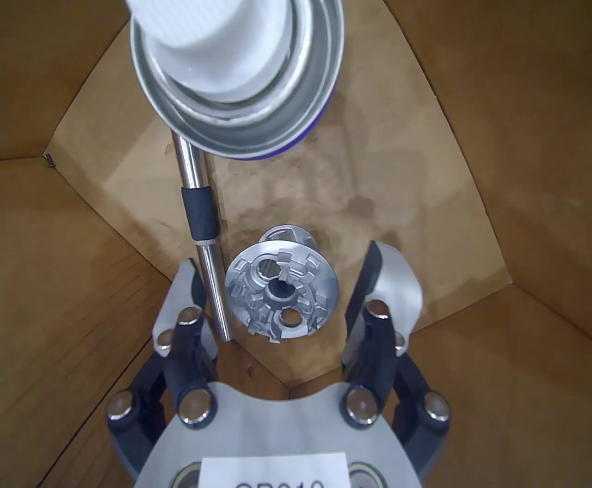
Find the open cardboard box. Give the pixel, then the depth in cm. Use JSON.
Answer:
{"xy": [462, 152], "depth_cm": 13.6}

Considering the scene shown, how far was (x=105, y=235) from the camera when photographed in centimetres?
16.5

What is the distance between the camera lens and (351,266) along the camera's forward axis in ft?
0.57

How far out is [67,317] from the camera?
119 mm

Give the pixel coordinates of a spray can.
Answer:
(236, 78)

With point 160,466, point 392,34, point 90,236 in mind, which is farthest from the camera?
point 90,236

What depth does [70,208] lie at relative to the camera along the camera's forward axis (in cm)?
15.2

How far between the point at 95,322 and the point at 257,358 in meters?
0.14

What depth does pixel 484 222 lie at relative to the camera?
15.1cm

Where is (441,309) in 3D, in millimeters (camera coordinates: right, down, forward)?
(120, 57, 180)

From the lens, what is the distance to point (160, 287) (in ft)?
0.60

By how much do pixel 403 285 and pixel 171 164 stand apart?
156 millimetres

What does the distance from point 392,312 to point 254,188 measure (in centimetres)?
11.6

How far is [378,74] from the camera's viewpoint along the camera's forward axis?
124 mm

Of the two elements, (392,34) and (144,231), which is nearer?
(392,34)

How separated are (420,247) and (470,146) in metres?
0.07

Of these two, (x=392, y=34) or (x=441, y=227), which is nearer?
(x=392, y=34)

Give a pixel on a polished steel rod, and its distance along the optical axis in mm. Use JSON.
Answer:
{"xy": [203, 240], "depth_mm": 156}

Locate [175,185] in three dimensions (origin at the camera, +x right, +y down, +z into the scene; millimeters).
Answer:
(-83, -38, 156)

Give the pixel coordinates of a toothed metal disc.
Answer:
[282, 295]

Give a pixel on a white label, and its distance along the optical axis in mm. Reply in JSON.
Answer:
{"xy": [275, 472], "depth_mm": 52}

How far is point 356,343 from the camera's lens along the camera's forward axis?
0.262ft
